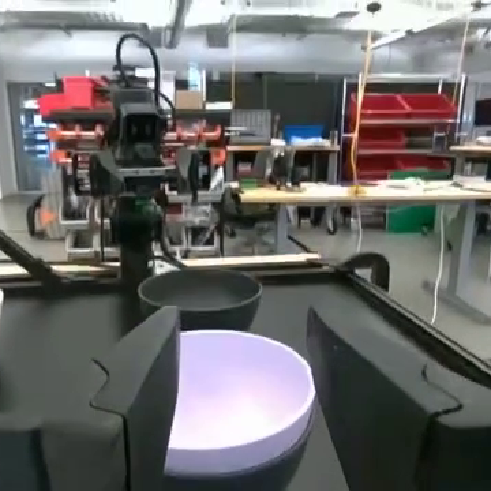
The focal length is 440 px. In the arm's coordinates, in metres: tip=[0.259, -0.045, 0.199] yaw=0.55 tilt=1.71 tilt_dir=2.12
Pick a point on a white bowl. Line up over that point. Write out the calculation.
White bowl: pixel (247, 393)
Where the gripper would land: below the image
Gap right in the image: about 0.026 m
Gap up in the image: about 0.212 m
Image right, in the arm's axes = (cos(yaw), sin(yaw)) = (cos(0.55), sin(0.55)) = (0.853, 0.523)
Image up, in the arm's axes = (-sin(yaw), cos(yaw)) = (-0.523, 0.853)
Move = gap right * image right + gap up * image up = 0.026 * (0.853, 0.523) + 0.212 * (-0.523, 0.853) = (-0.089, 0.194) m
Goal = tip + move = (0.259, -0.045) + (-0.089, 0.194) = (0.170, 0.149) m
Length of the move = sqrt((-0.089)^2 + 0.194^2) = 0.213 m
Already lined up (within 0.02 m)? 0.213 >= 0.02, so no
